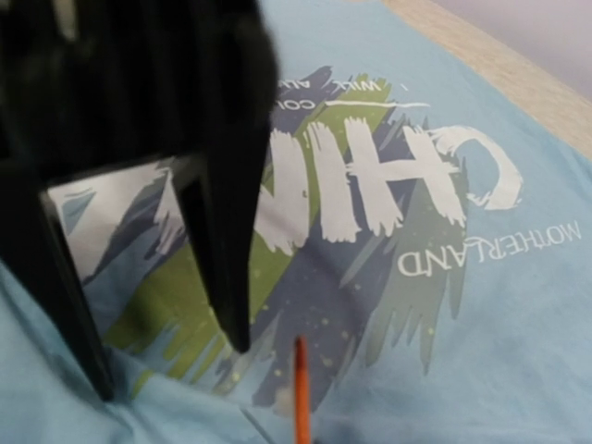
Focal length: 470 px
distance from the surface at <503, 178> to the surface at <158, 240> = 23.4 cm.
depth to the surface at <540, 115> = 42.3 cm.
further back: the surface at <383, 339> or the surface at <307, 189> = The surface at <307, 189>.
the surface at <415, 262> depth value = 22.7 cm.
closer to viewer the surface at <346, 351> vs the surface at <503, 178> = The surface at <346, 351>.
the surface at <540, 115> / the surface at <346, 351> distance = 36.3 cm.
depth at the surface at <158, 240> = 20.6 cm.
the surface at <415, 262> ↔ the surface at <307, 189> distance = 7.0 cm.
